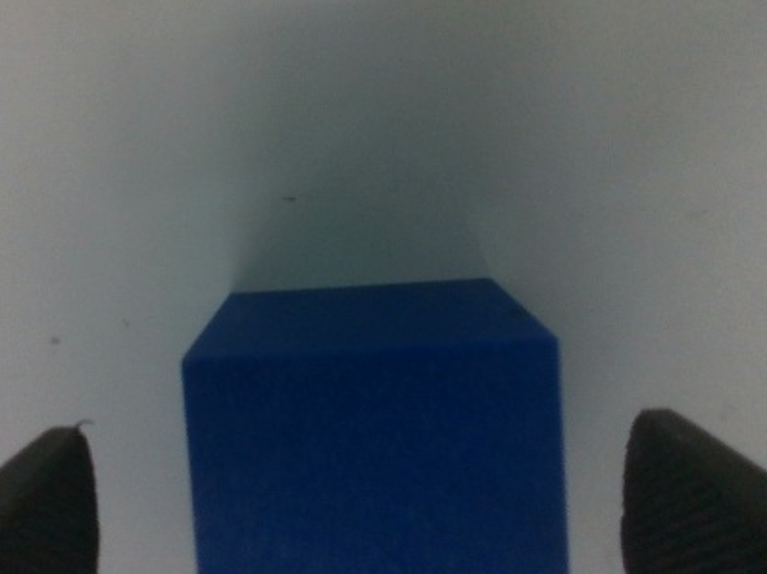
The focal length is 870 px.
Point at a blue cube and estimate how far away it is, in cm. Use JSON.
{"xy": [373, 390], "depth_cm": 11.9}
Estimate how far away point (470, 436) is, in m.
0.119
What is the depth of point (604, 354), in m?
0.165
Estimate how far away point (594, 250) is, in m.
0.162
